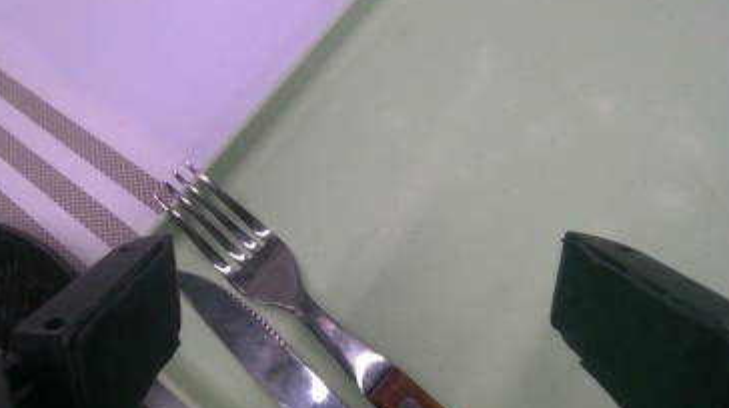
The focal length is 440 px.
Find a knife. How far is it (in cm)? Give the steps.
Position in the image: (291, 383)
Edges: (266, 391), (298, 361)
Size in pixels = √((298 - 266)² + (391 - 361)²) = 44 px
Physical size ≈ 1.4 cm
Depth = focal length × physical size / size in pixels = 440 × 1.4 / 44 = 14.0 cm
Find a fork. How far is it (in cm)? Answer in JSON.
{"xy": [255, 263], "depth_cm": 16.0}
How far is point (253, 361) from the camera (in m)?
0.15
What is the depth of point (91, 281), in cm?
7.3
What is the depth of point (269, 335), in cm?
15.0
